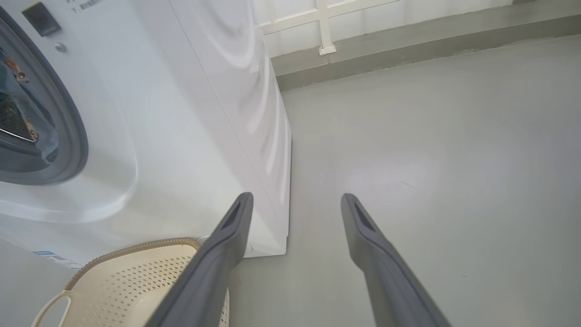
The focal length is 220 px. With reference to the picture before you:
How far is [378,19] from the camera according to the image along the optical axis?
101.0cm

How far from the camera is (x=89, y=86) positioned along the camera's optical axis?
215mm

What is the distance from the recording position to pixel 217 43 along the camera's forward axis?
276 millimetres

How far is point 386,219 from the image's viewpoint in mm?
478

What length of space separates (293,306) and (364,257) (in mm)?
388

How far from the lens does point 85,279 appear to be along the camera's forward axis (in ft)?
1.337

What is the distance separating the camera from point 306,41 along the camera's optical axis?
3.414ft

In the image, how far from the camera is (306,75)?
955mm

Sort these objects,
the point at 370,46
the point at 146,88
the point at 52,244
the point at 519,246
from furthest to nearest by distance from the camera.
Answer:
the point at 370,46 → the point at 52,244 → the point at 519,246 → the point at 146,88

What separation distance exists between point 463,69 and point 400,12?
0.438 meters

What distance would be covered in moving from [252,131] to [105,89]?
0.626 feet

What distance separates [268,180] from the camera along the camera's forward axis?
1.346ft

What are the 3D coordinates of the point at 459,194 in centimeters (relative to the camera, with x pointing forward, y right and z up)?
(47.2, 36.5, -2.7)

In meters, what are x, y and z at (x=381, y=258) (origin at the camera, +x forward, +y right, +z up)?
(0.073, 0.030, -0.025)

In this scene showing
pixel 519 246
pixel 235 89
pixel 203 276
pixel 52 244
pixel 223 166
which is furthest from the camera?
pixel 52 244

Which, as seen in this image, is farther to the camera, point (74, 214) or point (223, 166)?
point (74, 214)

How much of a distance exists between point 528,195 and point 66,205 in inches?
34.12

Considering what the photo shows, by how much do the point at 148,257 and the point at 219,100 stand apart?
34.8 cm

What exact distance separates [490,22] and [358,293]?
113.6cm

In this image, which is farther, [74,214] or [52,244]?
[52,244]

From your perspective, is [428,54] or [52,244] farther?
[428,54]

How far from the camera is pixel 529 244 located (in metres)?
0.374

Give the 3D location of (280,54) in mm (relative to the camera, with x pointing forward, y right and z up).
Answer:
(1095, -45, 631)
